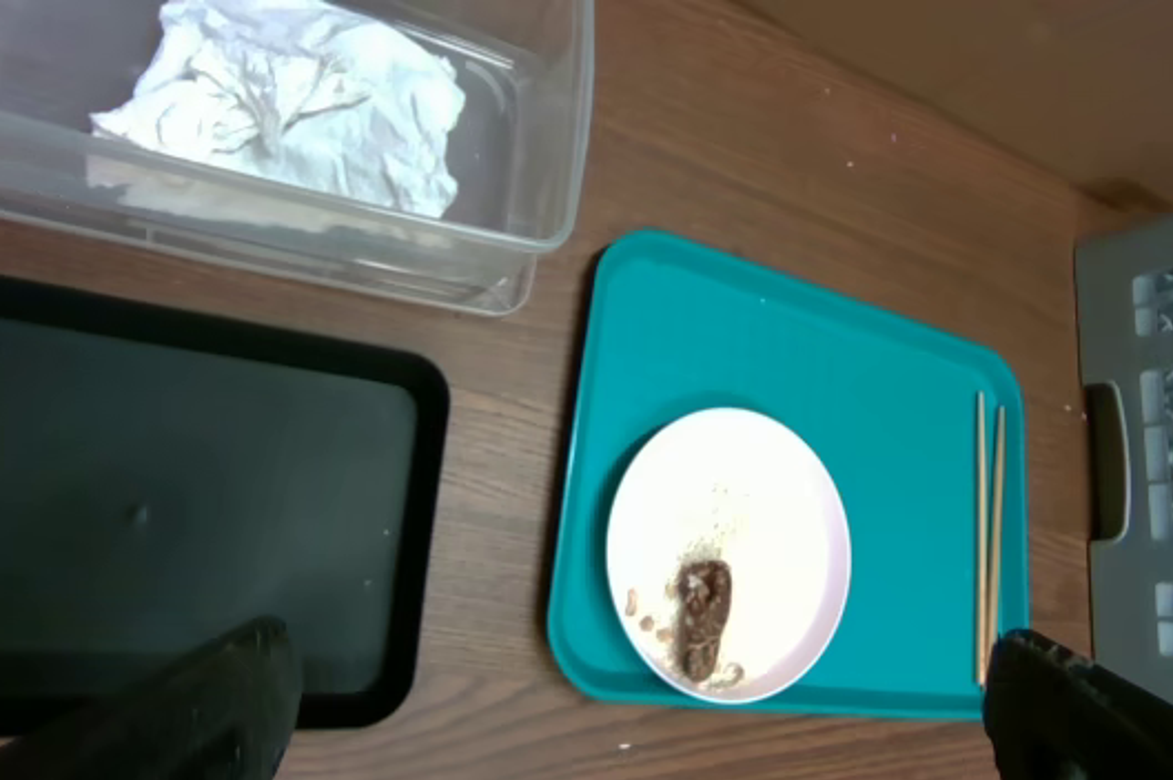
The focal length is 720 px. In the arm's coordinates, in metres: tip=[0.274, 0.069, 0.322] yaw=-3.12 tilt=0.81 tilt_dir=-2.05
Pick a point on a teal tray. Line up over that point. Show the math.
Teal tray: pixel (715, 333)
Where the gripper would land: (365, 589)
Error right in the image: about 0.218 m
Error up in the image: about 0.176 m
Image right, in the arm's axes = (cos(yaw), sin(yaw)) = (cos(-3.12), sin(-3.12)) = (-1.000, -0.022)
Image up, in the arm's axes = (-sin(yaw), cos(yaw)) = (0.022, -1.000)
Move = error right * image right + error up * image up = 0.218 * (-1.000, -0.022) + 0.176 * (0.022, -1.000) = (-0.214, -0.181) m
New position = tip + move = (0.274, 0.069) + (-0.214, -0.181) = (0.060, -0.112) m
Distance to move = sqrt((-0.214)^2 + (-0.181)^2) = 0.280 m
Lined up already (within 0.02 m)? 0.280 >= 0.02, so no
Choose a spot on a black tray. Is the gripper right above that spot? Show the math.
Black tray: pixel (187, 457)
Where the gripper would land: (365, 589)
Error right in the image: about -0.091 m
Error up in the image: about 0.064 m
Image right, in the arm's axes = (cos(yaw), sin(yaw)) = (cos(-3.12), sin(-3.12)) = (-1.000, -0.022)
Image up, in the arm's axes = (-sin(yaw), cos(yaw)) = (0.022, -1.000)
Move = error right * image right + error up * image up = -0.091 * (-1.000, -0.022) + 0.064 * (0.022, -1.000) = (0.092, -0.062) m
New position = tip + move = (0.274, 0.069) + (0.092, -0.062) = (0.366, 0.007) m
Distance to move = sqrt(0.092^2 + (-0.062)^2) = 0.111 m
Lined up (within 0.02 m)? 0.111 >= 0.02, so no
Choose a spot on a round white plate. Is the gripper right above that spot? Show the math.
Round white plate: pixel (728, 495)
Where the gripper would land: (365, 589)
Error right in the image: about 0.221 m
Error up in the image: about 0.061 m
Image right, in the arm's axes = (cos(yaw), sin(yaw)) = (cos(-3.12), sin(-3.12)) = (-1.000, -0.022)
Image up, in the arm's axes = (-sin(yaw), cos(yaw)) = (0.022, -1.000)
Move = error right * image right + error up * image up = 0.221 * (-1.000, -0.022) + 0.061 * (0.022, -1.000) = (-0.220, -0.066) m
New position = tip + move = (0.274, 0.069) + (-0.220, -0.066) = (0.054, 0.003) m
Distance to move = sqrt((-0.220)^2 + (-0.066)^2) = 0.230 m
Lined up (within 0.02 m)? 0.230 >= 0.02, so no
